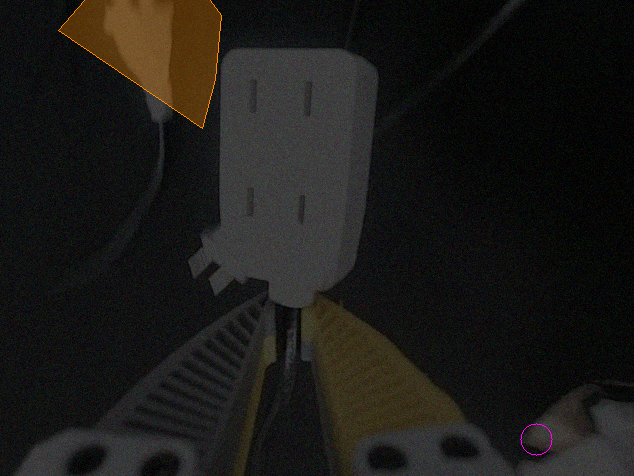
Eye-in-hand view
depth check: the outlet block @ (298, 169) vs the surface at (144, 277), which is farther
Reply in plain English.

It would be the surface at (144, 277).

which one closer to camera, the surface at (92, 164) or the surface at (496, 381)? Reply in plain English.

Looks like the surface at (92, 164).

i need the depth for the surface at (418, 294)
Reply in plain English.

0.216 m from the camera.

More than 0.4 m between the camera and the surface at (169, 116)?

no

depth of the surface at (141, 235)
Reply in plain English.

Its depth is about 0.212 m.

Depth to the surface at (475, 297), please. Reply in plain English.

Around 0.215 m.

